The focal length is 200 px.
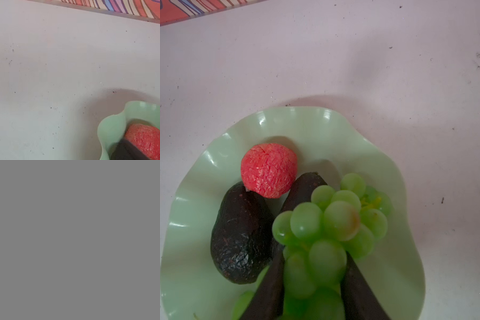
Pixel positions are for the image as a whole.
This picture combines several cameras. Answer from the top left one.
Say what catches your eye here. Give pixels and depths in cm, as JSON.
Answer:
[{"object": "bowl", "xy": [102, 143], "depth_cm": 34.6}]

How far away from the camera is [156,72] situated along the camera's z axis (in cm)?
55.1

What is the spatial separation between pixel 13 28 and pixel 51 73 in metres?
0.136

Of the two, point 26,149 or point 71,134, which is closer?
point 26,149

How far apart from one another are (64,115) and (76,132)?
0.033 meters

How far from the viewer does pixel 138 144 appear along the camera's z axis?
14.70 inches

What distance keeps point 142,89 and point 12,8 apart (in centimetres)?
34.0

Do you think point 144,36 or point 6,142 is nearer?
point 6,142

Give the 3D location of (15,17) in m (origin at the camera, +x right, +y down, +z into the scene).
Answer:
(-0.153, -0.141, 0.473)

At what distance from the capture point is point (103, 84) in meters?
0.479

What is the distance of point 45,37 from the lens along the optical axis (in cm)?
47.9

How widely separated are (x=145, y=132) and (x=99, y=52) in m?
0.199

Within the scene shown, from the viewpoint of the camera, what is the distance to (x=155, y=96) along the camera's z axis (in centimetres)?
51.6

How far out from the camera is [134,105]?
402mm

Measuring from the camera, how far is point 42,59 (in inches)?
17.70

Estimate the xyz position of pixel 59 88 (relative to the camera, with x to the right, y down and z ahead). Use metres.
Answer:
(-0.042, 0.016, 0.433)

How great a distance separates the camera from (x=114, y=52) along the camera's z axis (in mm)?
534

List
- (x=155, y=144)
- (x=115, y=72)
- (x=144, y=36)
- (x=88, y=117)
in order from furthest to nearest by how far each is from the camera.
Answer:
(x=144, y=36), (x=115, y=72), (x=88, y=117), (x=155, y=144)
